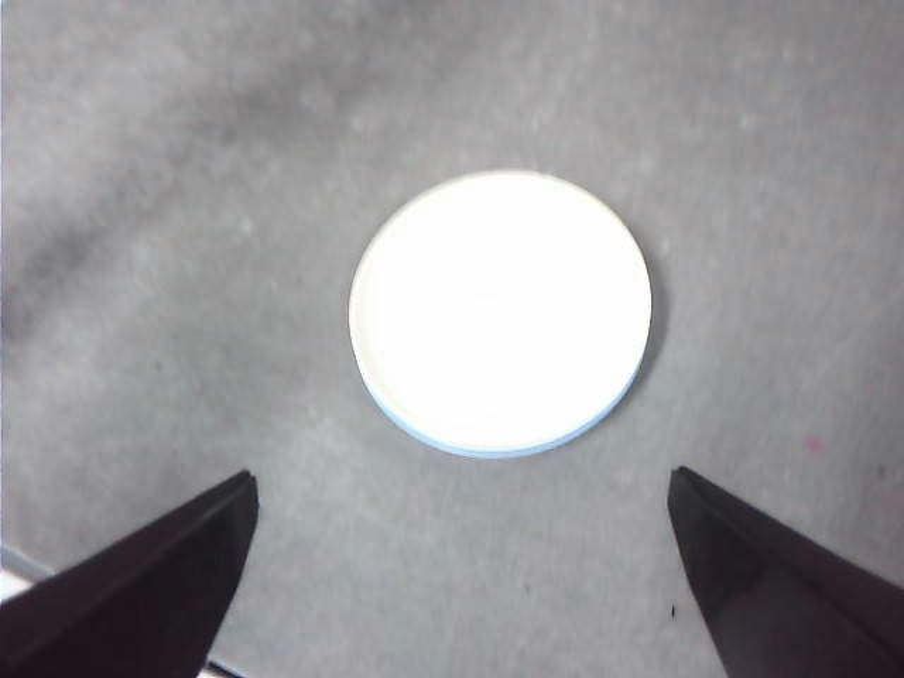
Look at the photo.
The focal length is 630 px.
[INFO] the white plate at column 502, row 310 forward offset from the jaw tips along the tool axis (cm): 33.4
